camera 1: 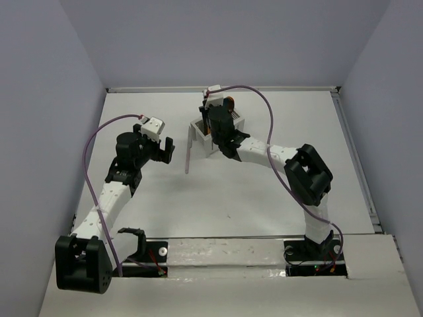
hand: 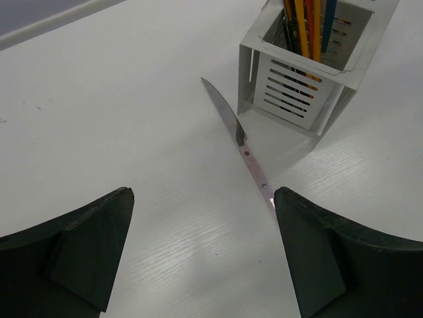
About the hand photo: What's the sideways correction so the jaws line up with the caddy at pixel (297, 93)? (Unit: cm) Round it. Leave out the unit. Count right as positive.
9
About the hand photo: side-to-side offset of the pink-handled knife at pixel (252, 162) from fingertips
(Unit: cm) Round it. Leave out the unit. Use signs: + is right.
6
